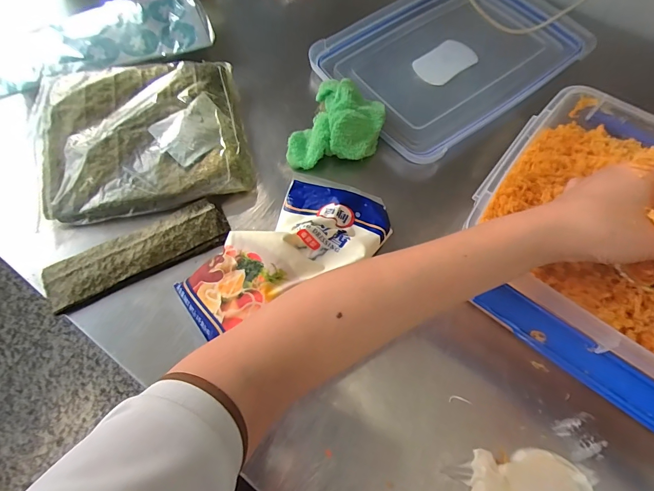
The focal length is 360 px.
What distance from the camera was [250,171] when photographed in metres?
0.445

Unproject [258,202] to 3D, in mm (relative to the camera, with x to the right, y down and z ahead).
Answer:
(-82, -52, 437)

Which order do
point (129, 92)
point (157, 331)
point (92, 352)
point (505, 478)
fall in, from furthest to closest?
point (92, 352), point (129, 92), point (157, 331), point (505, 478)

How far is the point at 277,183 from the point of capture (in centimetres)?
44.8

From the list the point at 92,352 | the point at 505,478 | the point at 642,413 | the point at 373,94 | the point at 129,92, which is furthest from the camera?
the point at 92,352

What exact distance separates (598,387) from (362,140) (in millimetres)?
331

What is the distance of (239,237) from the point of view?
0.359m

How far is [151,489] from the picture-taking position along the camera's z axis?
163mm

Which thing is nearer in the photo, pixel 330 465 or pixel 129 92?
pixel 330 465

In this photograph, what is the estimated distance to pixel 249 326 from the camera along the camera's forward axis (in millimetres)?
231

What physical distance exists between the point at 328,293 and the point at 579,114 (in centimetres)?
34.9

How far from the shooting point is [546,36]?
551 millimetres

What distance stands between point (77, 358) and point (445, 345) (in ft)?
4.377

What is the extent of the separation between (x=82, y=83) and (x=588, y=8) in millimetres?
831

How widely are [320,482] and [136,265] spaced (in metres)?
0.285

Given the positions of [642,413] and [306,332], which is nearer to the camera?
[306,332]

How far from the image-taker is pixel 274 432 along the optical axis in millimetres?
337

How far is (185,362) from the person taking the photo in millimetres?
223

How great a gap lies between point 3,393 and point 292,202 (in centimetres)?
146.6

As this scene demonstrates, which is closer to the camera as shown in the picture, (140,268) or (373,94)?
(140,268)

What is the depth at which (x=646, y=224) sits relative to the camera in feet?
0.778

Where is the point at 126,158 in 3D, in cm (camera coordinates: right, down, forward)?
(-23.5, -10.2, 42.8)

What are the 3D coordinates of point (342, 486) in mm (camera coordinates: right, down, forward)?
(13, 212, 320)
